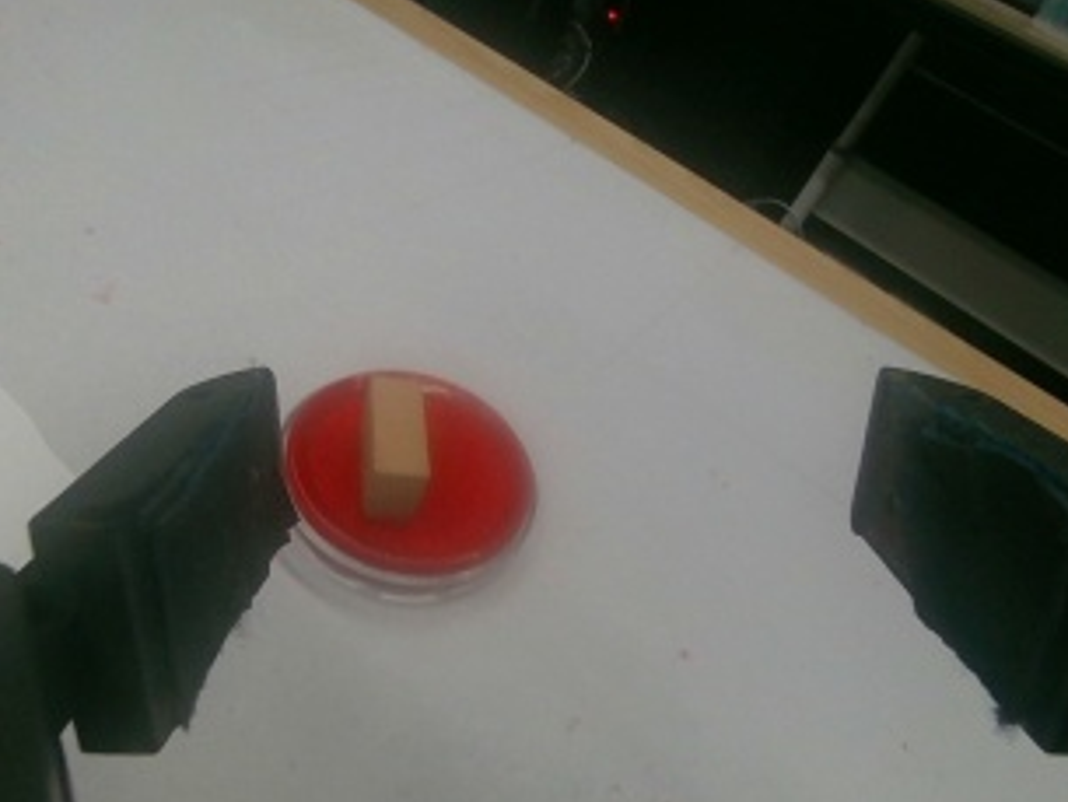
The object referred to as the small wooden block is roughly 0.041 metres long.
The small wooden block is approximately 0.017 metres in width.
